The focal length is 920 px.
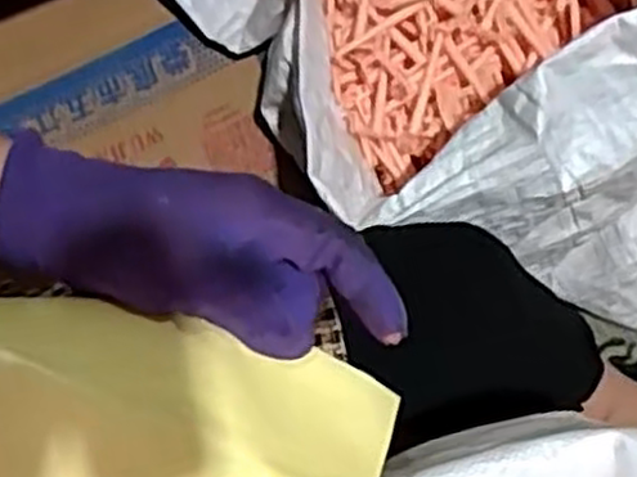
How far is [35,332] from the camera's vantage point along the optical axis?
372 millimetres

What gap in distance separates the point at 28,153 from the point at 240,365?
12.8 cm

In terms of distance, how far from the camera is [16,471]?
343 mm

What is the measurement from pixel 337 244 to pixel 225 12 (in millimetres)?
584

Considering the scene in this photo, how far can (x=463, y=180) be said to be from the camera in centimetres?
70.8

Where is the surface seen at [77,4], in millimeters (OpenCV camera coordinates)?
(-256, -249, 966)

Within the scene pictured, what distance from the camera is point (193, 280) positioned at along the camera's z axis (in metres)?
0.37

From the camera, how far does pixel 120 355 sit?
0.37 meters

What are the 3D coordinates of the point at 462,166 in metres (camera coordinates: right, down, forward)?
(0.107, -0.054, 0.717)

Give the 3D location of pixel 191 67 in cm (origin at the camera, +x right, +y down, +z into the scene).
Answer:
(-13.3, -17.6, 95.0)

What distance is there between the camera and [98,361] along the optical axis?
365 millimetres

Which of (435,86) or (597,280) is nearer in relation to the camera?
(435,86)

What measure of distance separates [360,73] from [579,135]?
0.21 m

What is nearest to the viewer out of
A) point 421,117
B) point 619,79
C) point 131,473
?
point 131,473

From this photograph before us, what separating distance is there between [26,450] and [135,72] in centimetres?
65.5

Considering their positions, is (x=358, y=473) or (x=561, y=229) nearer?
(x=358, y=473)

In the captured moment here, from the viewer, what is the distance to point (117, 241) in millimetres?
371

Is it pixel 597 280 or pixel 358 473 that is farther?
pixel 597 280

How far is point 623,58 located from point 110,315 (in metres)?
0.47

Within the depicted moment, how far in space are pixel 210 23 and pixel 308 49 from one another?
17.0 cm

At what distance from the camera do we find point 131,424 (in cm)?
35.2

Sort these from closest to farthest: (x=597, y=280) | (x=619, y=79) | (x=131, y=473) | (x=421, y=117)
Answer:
(x=131, y=473) < (x=619, y=79) < (x=421, y=117) < (x=597, y=280)

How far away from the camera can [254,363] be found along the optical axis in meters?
0.38
